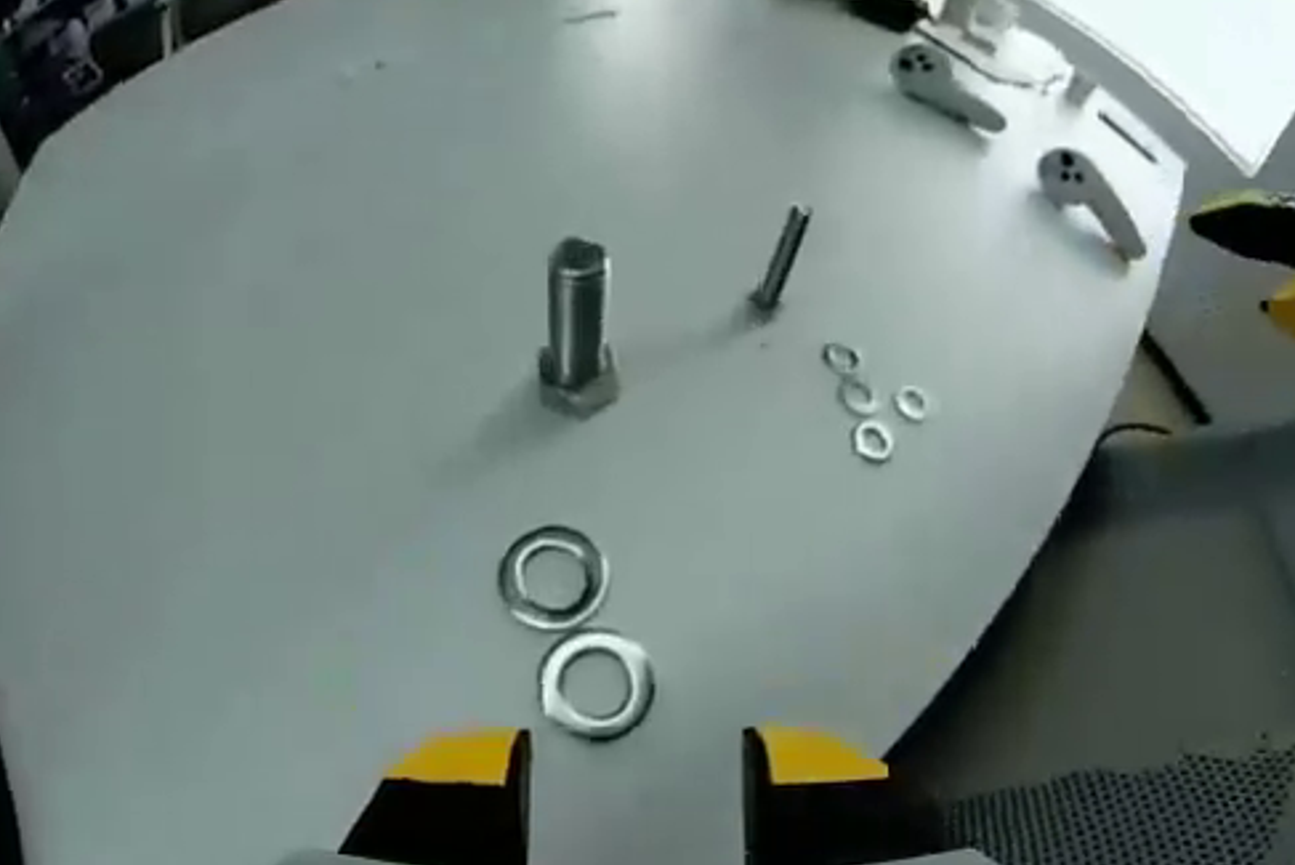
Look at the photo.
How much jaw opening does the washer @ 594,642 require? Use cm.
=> About 3.6 centimetres.
